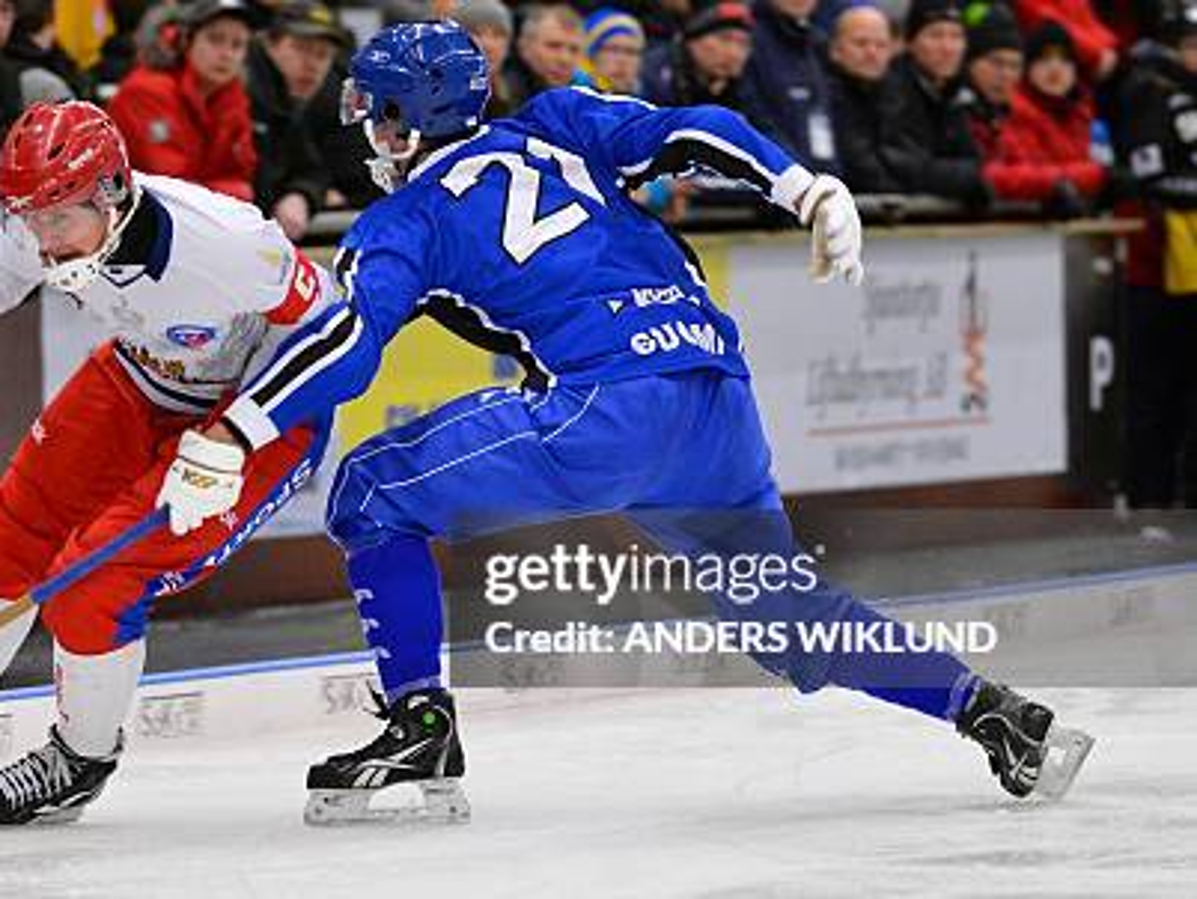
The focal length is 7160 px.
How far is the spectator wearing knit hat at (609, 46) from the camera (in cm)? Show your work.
Edge pixels: (613, 9), (613, 93)
Physical size ≈ 25.4 cm
Size in pixels = 93 - 9 = 84 px
Distance = focal length * physical size / size in pixels = 7160 * 25.4 / 84 = 2165.0 cm
